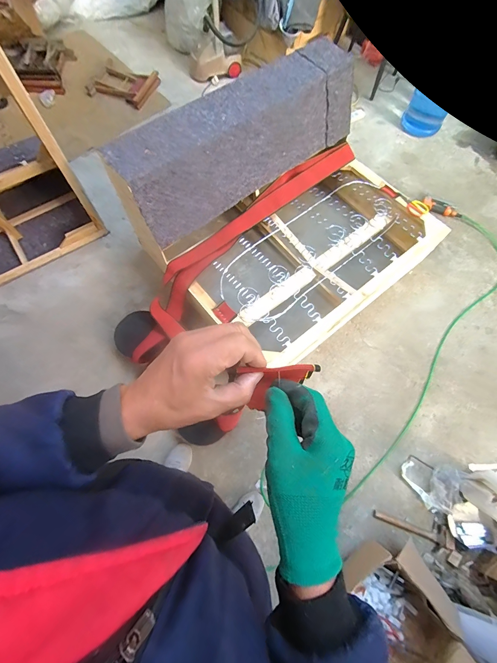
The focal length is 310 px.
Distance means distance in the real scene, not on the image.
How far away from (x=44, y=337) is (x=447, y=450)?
1.99 m

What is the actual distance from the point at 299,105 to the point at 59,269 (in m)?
1.41

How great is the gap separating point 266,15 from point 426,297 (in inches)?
69.63

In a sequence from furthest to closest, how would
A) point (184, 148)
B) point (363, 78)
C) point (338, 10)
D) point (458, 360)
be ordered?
point (363, 78), point (338, 10), point (458, 360), point (184, 148)

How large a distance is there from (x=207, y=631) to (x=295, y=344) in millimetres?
1121

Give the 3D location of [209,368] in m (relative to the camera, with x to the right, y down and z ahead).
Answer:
(-0.035, 0.034, 0.281)

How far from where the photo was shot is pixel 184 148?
1.15 m

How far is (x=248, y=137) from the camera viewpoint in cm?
125.6

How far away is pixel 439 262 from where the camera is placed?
171.4cm

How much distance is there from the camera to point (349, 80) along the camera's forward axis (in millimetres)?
1365

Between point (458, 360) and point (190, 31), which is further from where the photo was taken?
point (190, 31)

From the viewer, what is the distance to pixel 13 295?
5.146 feet

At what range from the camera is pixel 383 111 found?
6.760 feet

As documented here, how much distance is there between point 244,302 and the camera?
4.559 feet

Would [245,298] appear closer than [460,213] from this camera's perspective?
Yes

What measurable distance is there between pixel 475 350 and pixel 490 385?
0.626 feet

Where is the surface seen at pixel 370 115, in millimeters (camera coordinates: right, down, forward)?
(803, -1424, 2034)

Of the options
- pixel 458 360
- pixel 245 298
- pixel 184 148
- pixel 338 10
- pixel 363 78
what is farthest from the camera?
pixel 363 78

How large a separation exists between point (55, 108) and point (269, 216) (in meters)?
1.50

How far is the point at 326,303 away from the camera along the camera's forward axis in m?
1.34

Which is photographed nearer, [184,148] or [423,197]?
[184,148]

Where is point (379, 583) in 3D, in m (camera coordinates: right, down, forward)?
(0.489, 0.937, 1.150)

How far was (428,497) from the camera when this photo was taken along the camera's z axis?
4.239 ft
